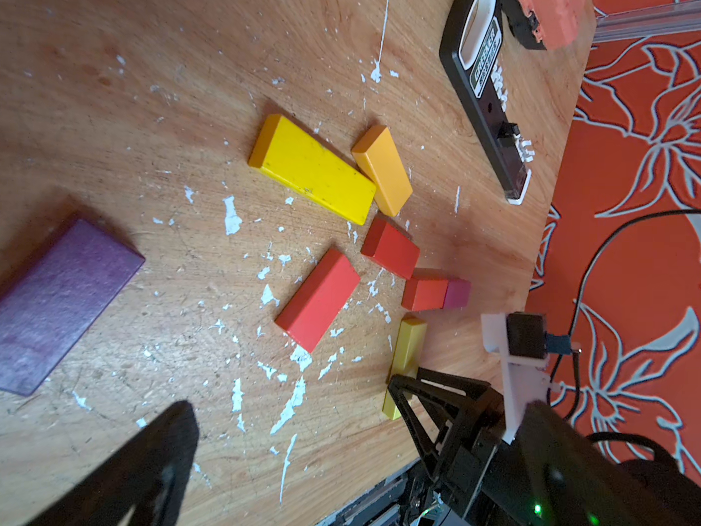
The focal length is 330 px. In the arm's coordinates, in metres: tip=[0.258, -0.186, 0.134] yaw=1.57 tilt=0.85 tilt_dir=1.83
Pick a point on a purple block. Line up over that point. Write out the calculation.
Purple block: pixel (12, 348)
Spot straight below the gripper: (189, 291)
Offset right in the image ≈ -0.064 m
Offset up in the image ≈ 0.006 m (measured in the arm's xy plane; from this camera angle, the point appears below the landing spot)
Image right, in the arm's axes = (cos(yaw), sin(yaw)) = (cos(1.57), sin(1.57)) = (0.001, 1.000)
Image up, in the arm's axes = (-sin(yaw), cos(yaw)) = (-1.000, 0.001)
Move = offset right × image right + offset up × image up = -0.064 × (0.001, 1.000) + 0.006 × (-1.000, 0.001) = (-0.006, -0.064) m
Goal = tip + move = (0.258, -0.186) + (-0.006, -0.064) = (0.252, -0.250) m
Distance to move = √((-0.006)² + (-0.064)²) = 0.064 m
Lined up before the move (within 0.02 m)? 0.064 ≥ 0.02, so no
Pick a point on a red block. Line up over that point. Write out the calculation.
Red block: pixel (319, 298)
Spot straight below the gripper: (189, 291)
Offset right in the image ≈ 0.074 m
Offset up in the image ≈ -0.026 m
Image right, in the arm's axes = (cos(yaw), sin(yaw)) = (cos(1.57), sin(1.57)) = (0.001, 1.000)
Image up, in the arm's axes = (-sin(yaw), cos(yaw)) = (-1.000, 0.001)
Move = offset right × image right + offset up × image up = 0.074 × (0.001, 1.000) + (-0.026) × (-1.000, 0.001) = (0.026, 0.074) m
Goal = tip + move = (0.258, -0.186) + (0.026, 0.074) = (0.284, -0.112) m
Distance to move = √(0.026² + 0.074²) = 0.078 m
Lined up before the move (within 0.02 m)? 0.078 ≥ 0.02, so no
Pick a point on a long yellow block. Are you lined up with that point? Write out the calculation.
Long yellow block: pixel (290, 156)
Spot straight below the gripper: (189, 291)
Offset right in the image ≈ 0.055 m
Offset up in the image ≈ 0.061 m
Image right, in the arm's axes = (cos(yaw), sin(yaw)) = (cos(1.57), sin(1.57)) = (0.001, 1.000)
Image up, in the arm's axes = (-sin(yaw), cos(yaw)) = (-1.000, 0.001)
Move = offset right × image right + offset up × image up = 0.055 × (0.001, 1.000) + 0.061 × (-1.000, 0.001) = (-0.061, 0.055) m
Goal = tip + move = (0.258, -0.186) + (-0.061, 0.055) = (0.197, -0.131) m
Distance to move = √((-0.061)² + 0.055²) = 0.082 m
Lined up (within 0.02 m)? 0.082 ≥ 0.02, so no
